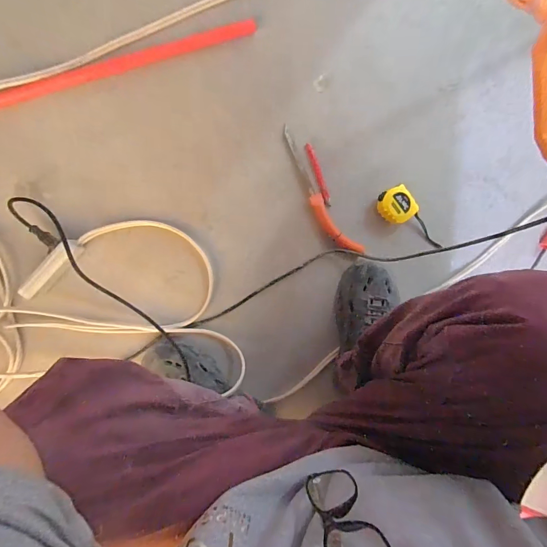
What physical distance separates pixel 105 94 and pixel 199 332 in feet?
1.395

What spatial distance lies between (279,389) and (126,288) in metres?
0.339

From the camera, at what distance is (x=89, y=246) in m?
0.596

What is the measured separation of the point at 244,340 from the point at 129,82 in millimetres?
486

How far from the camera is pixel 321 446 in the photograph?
14.58 inches

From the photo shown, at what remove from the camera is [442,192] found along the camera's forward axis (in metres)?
0.684

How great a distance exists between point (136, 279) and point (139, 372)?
32.0cm

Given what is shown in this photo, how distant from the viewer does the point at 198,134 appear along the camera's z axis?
2.015 feet

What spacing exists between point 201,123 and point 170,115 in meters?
0.053

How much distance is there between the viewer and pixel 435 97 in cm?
64.8

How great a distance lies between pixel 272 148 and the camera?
0.621 meters

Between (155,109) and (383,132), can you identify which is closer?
(155,109)

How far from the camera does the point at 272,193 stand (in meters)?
0.627

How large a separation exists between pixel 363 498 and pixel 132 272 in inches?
19.90

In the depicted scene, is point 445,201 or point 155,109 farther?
point 445,201

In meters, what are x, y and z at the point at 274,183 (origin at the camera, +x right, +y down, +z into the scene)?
(0.003, -0.166, 0.625)

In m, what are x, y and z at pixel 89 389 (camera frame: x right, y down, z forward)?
(-0.151, 0.097, 0.290)

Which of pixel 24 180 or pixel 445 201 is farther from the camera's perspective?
pixel 445 201

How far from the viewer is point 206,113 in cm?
61.1

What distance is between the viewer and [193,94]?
60.1cm

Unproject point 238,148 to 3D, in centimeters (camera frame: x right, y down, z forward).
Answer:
(-6.2, -22.9, 62.3)
